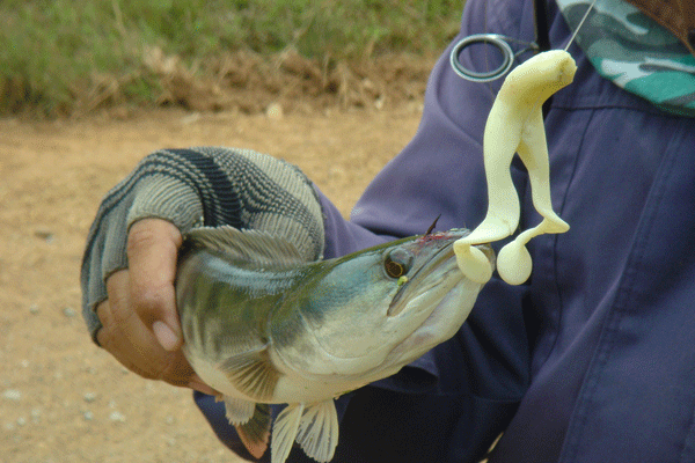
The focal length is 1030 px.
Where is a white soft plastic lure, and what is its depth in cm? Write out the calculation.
Location: (498, 156)
Edge pixels: (484, 281), (544, 52)
Apparent span = sqrt((544 - 484)^2 + (281 - 52)^2) = 237 px
Physical span: about 9.2 cm
Distance from the camera = focal length * physical span / apparent span = 1030 * 9.2 / 237 = 40.0 cm
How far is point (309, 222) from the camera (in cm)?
54.2
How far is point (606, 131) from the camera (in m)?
0.493
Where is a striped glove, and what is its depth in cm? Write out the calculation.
Location: (199, 205)
Edge pixels: (88, 235), (308, 179)
Apparent span = sqrt((308 - 88)^2 + (235 - 179)^2) = 227 px
Physical span: about 12.0 cm
Distance from the camera = focal length * physical span / apparent span = 1030 * 12.0 / 227 = 54.4 cm
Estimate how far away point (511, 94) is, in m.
0.400
